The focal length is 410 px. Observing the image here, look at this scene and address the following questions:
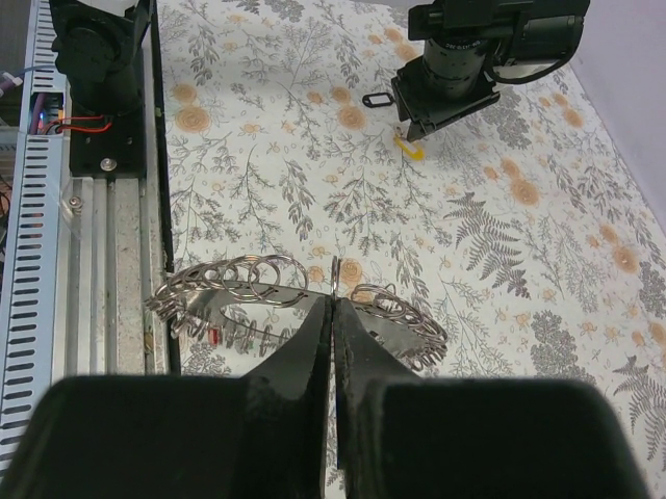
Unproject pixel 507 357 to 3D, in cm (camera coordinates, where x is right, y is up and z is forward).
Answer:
(19.1, -11.5, 45.3)

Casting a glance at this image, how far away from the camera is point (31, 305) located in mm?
349

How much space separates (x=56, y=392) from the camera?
3.4 cm

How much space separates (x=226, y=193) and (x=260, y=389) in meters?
0.43

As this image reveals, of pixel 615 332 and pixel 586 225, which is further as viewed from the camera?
pixel 586 225

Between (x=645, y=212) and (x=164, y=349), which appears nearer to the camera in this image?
(x=164, y=349)

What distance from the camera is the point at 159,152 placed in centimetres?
45.4

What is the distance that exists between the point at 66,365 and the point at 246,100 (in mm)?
350

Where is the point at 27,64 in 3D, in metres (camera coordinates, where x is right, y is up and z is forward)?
(-0.340, 0.209, 0.444)

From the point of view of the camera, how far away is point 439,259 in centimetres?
48.3

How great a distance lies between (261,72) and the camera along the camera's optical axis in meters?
0.53

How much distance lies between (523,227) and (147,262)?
0.46 m

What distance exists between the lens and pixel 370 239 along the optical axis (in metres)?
0.47

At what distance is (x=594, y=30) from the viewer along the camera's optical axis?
2.361 feet

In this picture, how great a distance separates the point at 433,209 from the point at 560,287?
0.627 ft

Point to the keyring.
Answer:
(245, 283)

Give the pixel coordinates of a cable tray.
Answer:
(31,260)

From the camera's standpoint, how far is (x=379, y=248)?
18.36 inches

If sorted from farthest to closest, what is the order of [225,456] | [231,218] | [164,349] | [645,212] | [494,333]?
[645,212]
[494,333]
[231,218]
[164,349]
[225,456]
